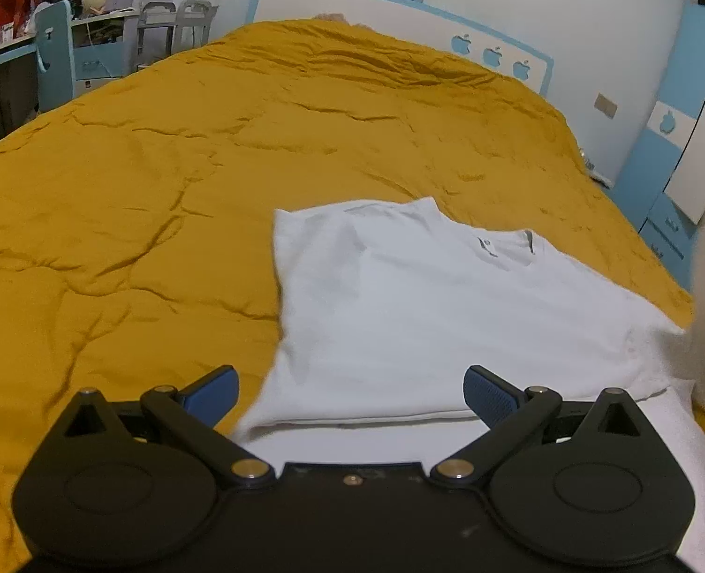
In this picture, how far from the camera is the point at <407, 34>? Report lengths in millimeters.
1229 millimetres
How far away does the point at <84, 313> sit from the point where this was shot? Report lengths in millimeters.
186 millimetres
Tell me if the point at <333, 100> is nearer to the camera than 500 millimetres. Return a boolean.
false
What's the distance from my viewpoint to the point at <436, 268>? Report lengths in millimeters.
312 millimetres
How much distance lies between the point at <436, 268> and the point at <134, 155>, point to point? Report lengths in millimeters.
369 millimetres
